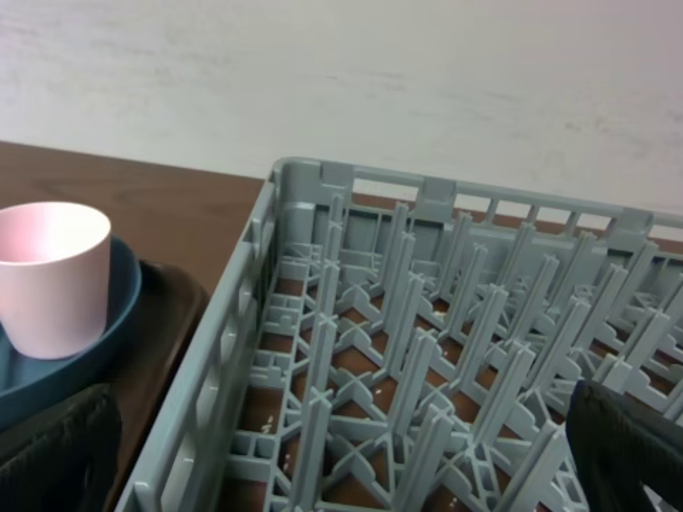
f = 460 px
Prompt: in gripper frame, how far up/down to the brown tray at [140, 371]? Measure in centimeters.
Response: 12.8 centimeters down

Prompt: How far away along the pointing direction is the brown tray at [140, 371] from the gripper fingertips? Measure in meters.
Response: 0.173 meters

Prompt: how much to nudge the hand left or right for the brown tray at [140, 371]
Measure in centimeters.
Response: 12.9 centimeters left

